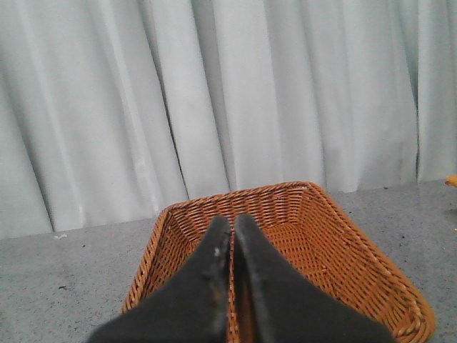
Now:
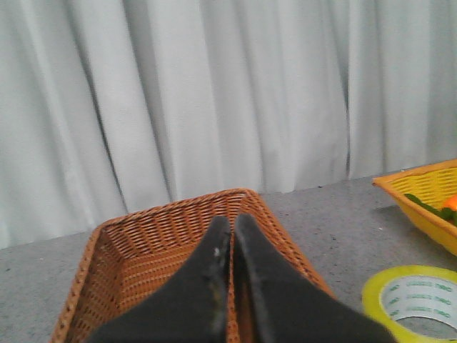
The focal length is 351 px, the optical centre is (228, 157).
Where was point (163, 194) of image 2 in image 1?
[223, 185]
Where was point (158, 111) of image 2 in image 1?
[223, 106]
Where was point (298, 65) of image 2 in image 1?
[366, 60]
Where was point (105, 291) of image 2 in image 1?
[172, 266]
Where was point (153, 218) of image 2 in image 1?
[215, 205]
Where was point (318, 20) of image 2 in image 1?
[388, 14]
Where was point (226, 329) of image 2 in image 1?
on the gripper
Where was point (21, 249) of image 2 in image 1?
[94, 230]
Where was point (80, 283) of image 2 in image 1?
[151, 254]
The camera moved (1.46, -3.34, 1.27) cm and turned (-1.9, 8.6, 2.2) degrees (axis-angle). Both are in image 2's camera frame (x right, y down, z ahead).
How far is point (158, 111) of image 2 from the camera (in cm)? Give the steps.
Match in image 1: (223, 106)
Lens distortion: small
With the camera's turn undone = (223, 106) rotated by (1.9, -8.6, -2.2) degrees = (167, 94)
Shift in y = 94 - 111 = -17 px
Pixels from centre = 94 - 157 = -63 px
Depth = (focal length · move down - pixels from centre · move ahead) / shift = (351 · (-3.34) - (-63) · 1.27) / (-17) = (-1172.34 - (-80.01)) / (-17) = -1092.33 / (-17) = 64.3 cm
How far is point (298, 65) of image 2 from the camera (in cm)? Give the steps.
Match in image 1: (366, 60)
Lens distortion: small
With the camera's turn undone = (366, 60) rotated by (1.9, -8.6, -2.2) degrees = (305, 48)
Shift in y = 48 - 65 = -17 px
Pixels from centre = 48 - 157 = -109 px
Depth = (focal length · move down - pixels from centre · move ahead) / shift = (351 · (-3.34) - (-109) · 1.27) / (-17) = (-1172.34 - (-138.43)) / (-17) = -1033.91 / (-17) = 60.8 cm
